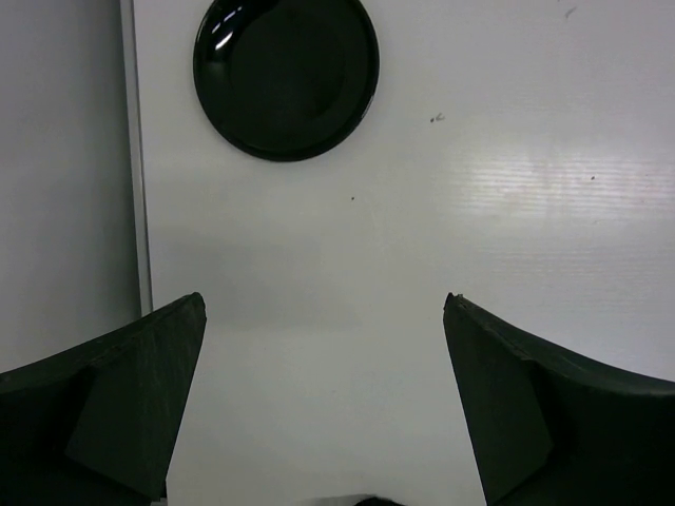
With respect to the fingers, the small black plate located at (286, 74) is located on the left.
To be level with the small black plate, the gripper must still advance 24.3 centimetres.
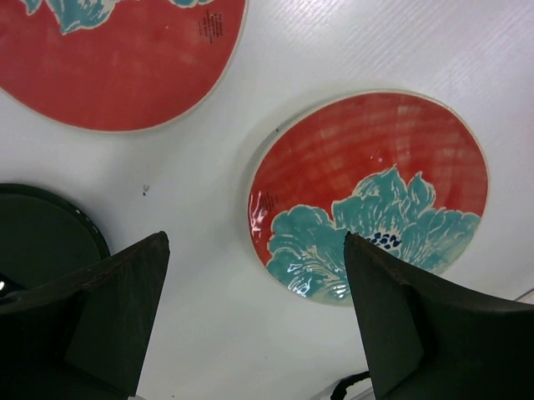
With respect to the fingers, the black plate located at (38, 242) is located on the left.
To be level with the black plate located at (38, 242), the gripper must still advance 9.2 centimetres.
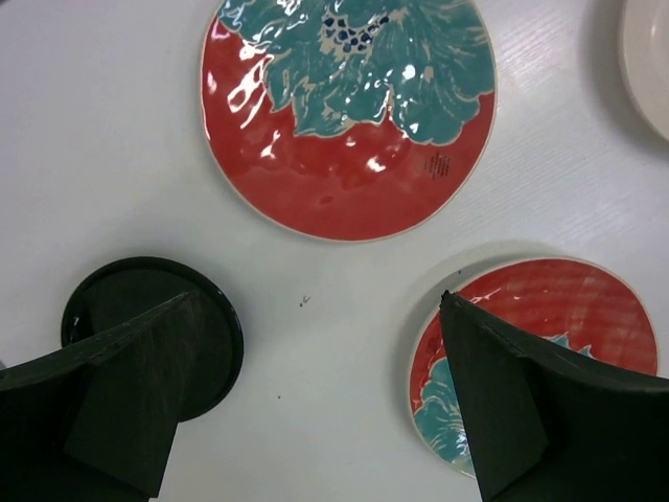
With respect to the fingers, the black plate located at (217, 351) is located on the left.
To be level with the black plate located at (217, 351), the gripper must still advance 7.5 centimetres.
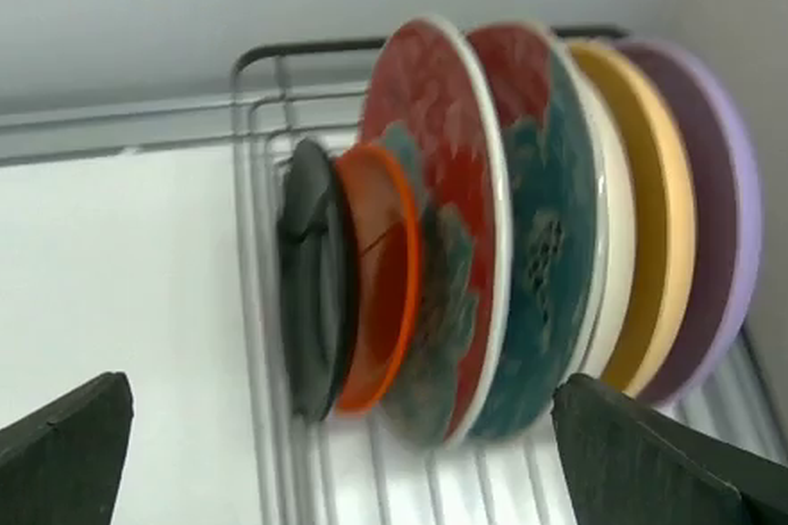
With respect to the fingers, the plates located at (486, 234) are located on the right.
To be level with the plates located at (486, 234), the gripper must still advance 12.4 centimetres.
